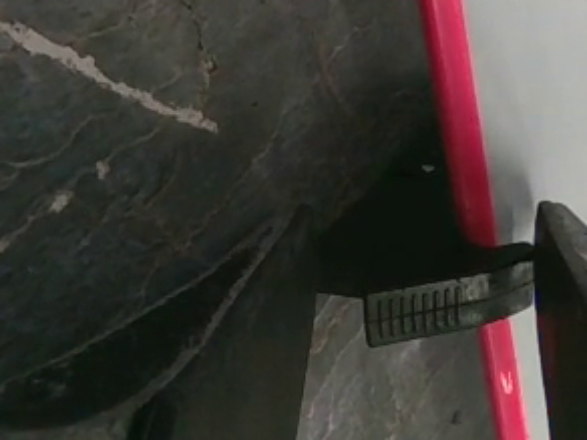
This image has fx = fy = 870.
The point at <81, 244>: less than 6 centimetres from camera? no
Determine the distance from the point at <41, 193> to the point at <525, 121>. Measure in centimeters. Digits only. 7.5
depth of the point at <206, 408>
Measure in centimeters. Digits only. 8.0
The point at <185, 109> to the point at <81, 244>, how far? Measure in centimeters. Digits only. 2.4
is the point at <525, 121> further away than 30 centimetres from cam no
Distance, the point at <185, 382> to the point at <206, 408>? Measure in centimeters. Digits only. 0.3
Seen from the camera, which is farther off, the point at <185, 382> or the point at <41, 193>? point at <41, 193>
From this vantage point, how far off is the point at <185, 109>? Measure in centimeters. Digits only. 12.8
